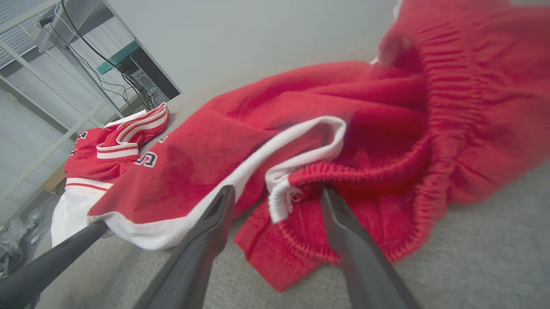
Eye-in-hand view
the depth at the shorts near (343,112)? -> 9.0 centimetres
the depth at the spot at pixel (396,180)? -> 8.4 centimetres
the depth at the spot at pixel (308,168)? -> 9.4 centimetres
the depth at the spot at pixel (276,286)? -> 9.4 centimetres
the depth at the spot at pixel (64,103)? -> 152.0 centimetres
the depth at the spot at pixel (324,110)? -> 9.3 centimetres
